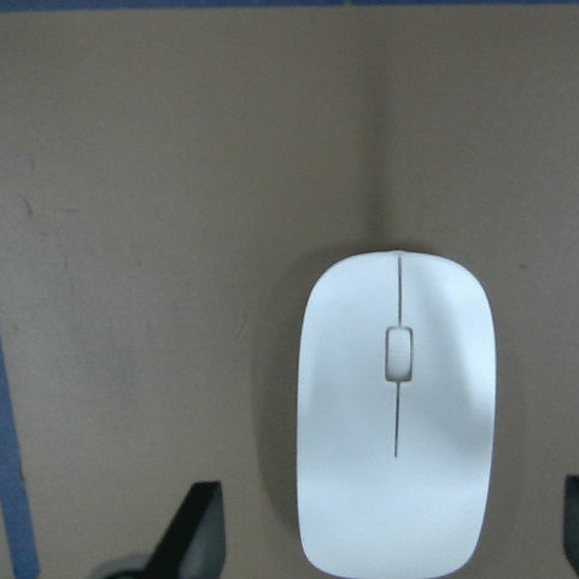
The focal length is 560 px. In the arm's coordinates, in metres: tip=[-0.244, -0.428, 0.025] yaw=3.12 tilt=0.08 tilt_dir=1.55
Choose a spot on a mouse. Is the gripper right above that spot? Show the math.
Mouse: pixel (398, 352)
Spot straight below the gripper: (386, 467)
Error right in the image ≈ 0.003 m
Error up in the image ≈ 0.037 m
Image right, in the arm's axes = (cos(yaw), sin(yaw)) = (cos(3.12), sin(3.12)) = (-1.000, 0.022)
Image up, in the arm's axes = (-sin(yaw), cos(yaw)) = (-0.022, -1.000)
Move = error right · image right + error up · image up = 0.003 · (-1.000, 0.022) + 0.037 · (-0.022, -1.000) = (-0.004, -0.037) m
Goal = tip + move = (-0.244, -0.428) + (-0.004, -0.037) = (-0.248, -0.465) m
Length of the move = √((-0.004)² + (-0.037)²) = 0.037 m
Lined up (within 0.02 m)? 0.037 ≥ 0.02, so no
